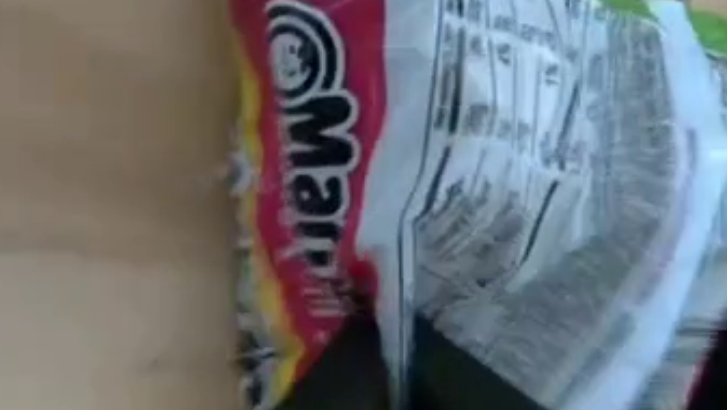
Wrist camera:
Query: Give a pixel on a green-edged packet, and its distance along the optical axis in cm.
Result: (546, 240), 11.0 cm
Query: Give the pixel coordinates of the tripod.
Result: Can't see any tripod
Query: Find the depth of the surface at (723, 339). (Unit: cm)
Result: 15.2 cm
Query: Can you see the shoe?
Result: No
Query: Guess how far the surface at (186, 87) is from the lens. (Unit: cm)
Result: 11.1 cm
